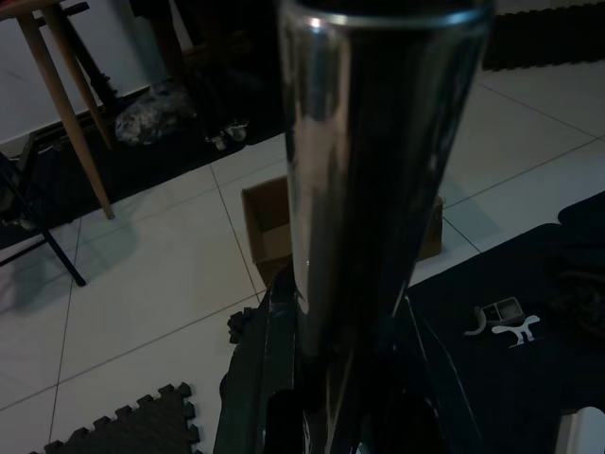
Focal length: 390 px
A string stretched from the spot at (x=421, y=365) to the spot at (x=147, y=339) would measure 107.5 centimeters.
From the lens, the spot at (x=421, y=365) is about 6.4 centimeters away.
Seen from the camera, the spot at (x=509, y=206) lies at a depth of 103.1 centimeters.
Of the spot at (x=168, y=381) and the spot at (x=35, y=26), the shallower in depth is the spot at (x=168, y=381).
The spot at (x=147, y=339) sits 100.6 centimeters from the camera.
As the crow flies, the spot at (x=184, y=364) to the spot at (x=168, y=381) is 5.1 centimeters.
Relative to the camera, the spot at (x=276, y=379) sits at a depth of 6.1 centimeters.
